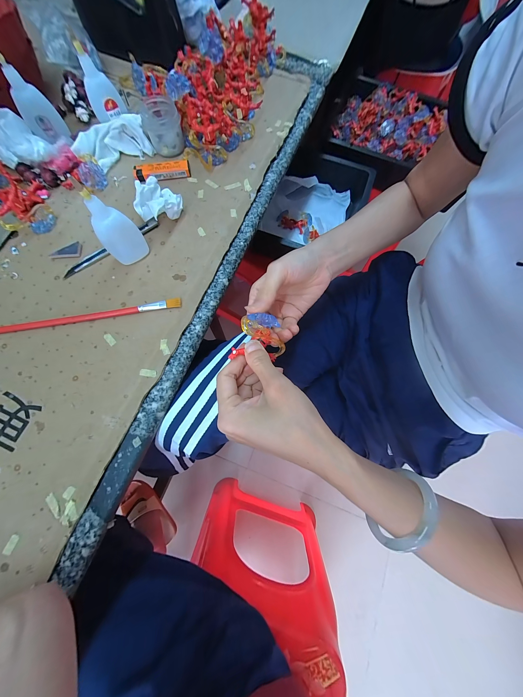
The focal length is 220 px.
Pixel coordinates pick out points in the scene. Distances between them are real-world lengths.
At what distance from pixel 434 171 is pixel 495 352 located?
219 millimetres

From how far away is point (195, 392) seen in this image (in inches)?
10.75

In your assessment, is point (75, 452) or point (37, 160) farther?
point (37, 160)

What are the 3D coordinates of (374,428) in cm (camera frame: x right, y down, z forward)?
(17.4, 12.3, 33.9)

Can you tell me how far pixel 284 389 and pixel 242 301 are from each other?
70.7 cm

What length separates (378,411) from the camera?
1.072ft

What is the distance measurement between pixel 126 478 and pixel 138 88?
2.049 feet

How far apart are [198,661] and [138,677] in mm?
73

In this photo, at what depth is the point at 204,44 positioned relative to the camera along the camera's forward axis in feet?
1.105

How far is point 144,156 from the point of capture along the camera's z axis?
34.9 cm

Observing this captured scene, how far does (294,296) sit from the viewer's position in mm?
269

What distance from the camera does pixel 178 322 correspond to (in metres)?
0.275

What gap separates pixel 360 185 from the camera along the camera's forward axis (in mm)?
616

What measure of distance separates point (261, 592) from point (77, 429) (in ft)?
1.648

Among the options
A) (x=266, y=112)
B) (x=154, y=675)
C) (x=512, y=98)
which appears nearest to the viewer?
(x=512, y=98)

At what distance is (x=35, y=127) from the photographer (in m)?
0.328

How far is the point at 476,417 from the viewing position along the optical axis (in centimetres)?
28.5

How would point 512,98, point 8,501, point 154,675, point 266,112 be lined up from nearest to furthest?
point 512,98, point 8,501, point 154,675, point 266,112

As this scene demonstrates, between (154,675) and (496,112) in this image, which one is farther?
(154,675)

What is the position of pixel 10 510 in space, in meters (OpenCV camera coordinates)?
(-0.247, 0.159, 0.217)

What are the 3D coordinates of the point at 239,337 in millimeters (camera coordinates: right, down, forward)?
(-34, -16, 330)

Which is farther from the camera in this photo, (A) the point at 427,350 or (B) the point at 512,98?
(A) the point at 427,350

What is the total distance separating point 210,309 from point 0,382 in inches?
9.81
